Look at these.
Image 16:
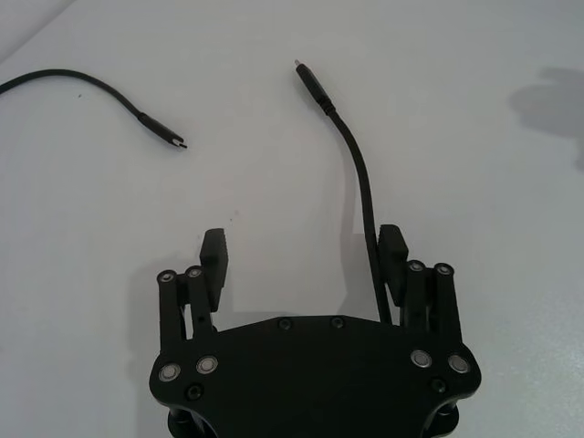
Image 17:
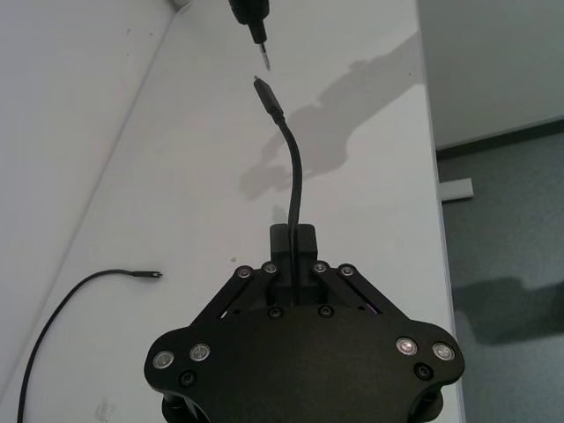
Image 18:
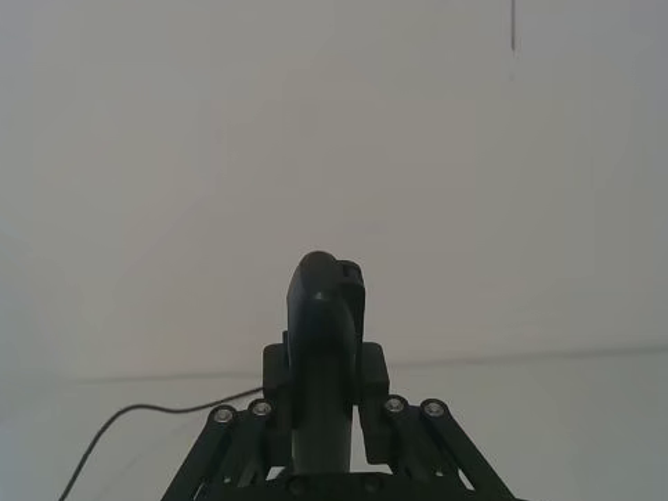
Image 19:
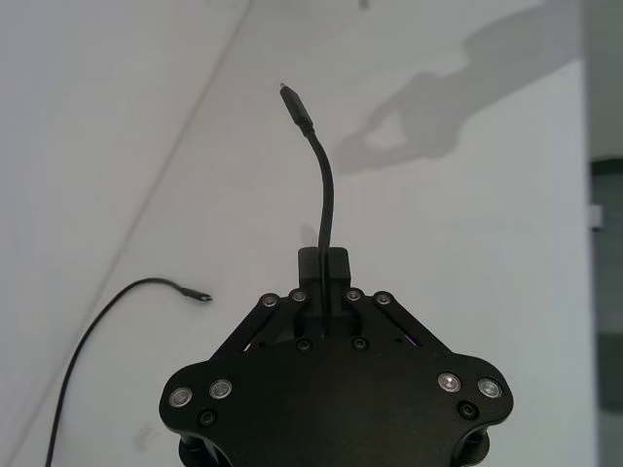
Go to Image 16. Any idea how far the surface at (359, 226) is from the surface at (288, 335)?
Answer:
Approx. 0.091 m.
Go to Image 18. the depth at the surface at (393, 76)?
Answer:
Approx. 0.531 m.
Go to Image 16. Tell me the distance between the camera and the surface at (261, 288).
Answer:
Approx. 0.177 m.
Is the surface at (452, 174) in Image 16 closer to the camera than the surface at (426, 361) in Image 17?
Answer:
No.
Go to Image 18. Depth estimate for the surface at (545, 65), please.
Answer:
Approx. 0.488 m.
